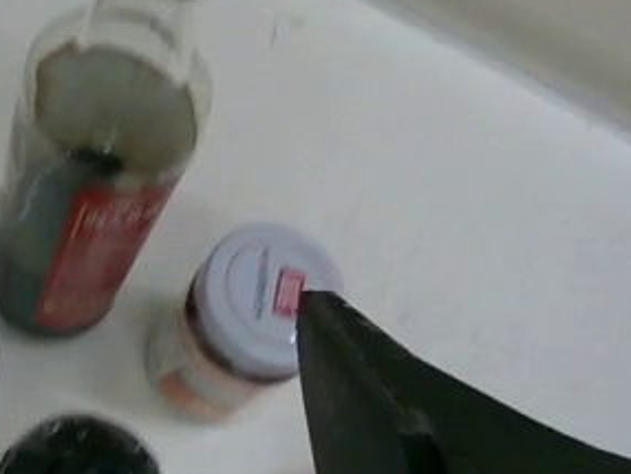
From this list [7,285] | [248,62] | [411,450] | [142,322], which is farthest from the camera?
[248,62]

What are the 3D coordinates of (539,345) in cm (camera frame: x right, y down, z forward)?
(12.3, 6.0, 51.2)

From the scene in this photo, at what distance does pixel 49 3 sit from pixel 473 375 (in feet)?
1.04

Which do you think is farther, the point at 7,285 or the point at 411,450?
the point at 7,285

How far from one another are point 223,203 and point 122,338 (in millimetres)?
99

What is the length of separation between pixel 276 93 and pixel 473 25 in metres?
0.17

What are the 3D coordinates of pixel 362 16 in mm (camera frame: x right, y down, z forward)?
(30, -146, 576)

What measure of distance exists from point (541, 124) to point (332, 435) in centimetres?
51.1

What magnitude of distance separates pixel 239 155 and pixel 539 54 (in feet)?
0.82

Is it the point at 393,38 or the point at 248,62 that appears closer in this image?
the point at 248,62

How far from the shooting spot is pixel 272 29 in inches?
21.23

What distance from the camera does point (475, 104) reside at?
22.83 inches

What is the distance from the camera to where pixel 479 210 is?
1.772ft

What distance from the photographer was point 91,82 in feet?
0.82

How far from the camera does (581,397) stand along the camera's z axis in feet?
1.67

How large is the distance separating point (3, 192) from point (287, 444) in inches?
7.47

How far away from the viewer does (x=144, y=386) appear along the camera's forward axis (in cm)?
40.5

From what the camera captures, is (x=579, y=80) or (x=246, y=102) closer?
(x=246, y=102)

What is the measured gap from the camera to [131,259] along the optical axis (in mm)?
332

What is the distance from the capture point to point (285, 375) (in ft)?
1.13

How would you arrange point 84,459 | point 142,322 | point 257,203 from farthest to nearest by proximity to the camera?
point 257,203, point 142,322, point 84,459

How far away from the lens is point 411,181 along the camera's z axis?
1.735 ft

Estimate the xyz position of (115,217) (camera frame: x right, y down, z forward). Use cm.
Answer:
(-6.8, -0.7, 28.5)
